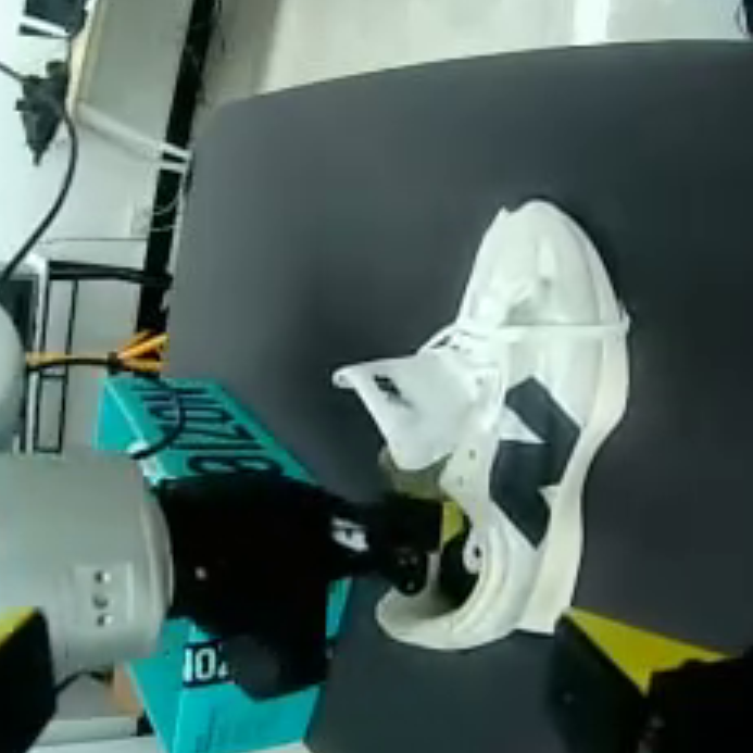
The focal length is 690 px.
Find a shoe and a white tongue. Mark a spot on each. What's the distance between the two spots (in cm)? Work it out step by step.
Shoe: pixel (510, 399), depth ≈ 37.2 cm
White tongue: pixel (415, 396), depth ≈ 34.9 cm
Difference in the image plane ≈ 5.9 cm
Depth difference = 37.2 - 34.9 = 2.3 cm
Straight-line distance = √(difference in the image plane² + depth difference²) = √(5.9² + 2.3²) = 6.3 cm
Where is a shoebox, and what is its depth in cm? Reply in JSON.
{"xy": [203, 722], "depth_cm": 60.9}
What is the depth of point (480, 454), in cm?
37.1
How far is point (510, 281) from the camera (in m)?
0.394
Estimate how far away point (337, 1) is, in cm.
215.6
